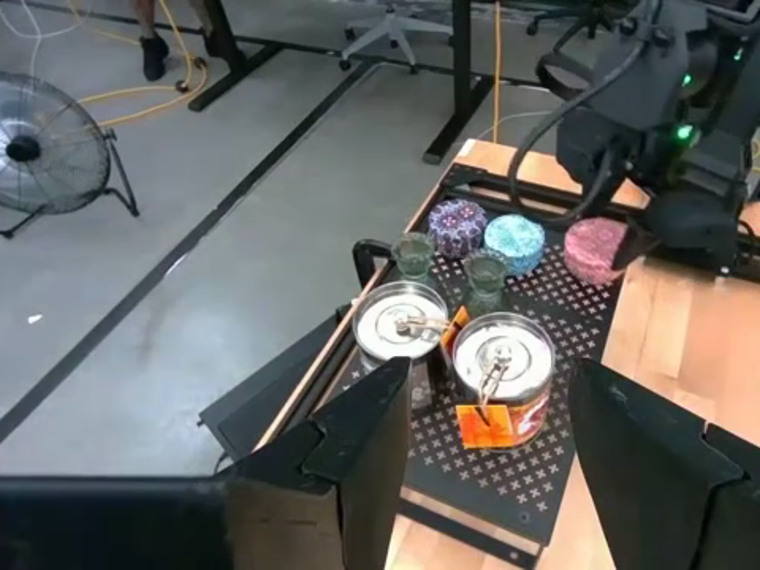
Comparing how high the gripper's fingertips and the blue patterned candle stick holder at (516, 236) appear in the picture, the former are lower.
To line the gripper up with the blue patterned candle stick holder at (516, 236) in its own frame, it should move 6.6 cm to the right and 7.3 cm down.
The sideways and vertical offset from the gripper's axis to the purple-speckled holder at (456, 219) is 0.4 cm to the right and 6.0 cm down.
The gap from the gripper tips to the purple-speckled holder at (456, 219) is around 44.7 cm.
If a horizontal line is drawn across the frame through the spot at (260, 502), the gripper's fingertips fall above it.
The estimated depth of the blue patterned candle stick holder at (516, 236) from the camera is 52.8 cm.
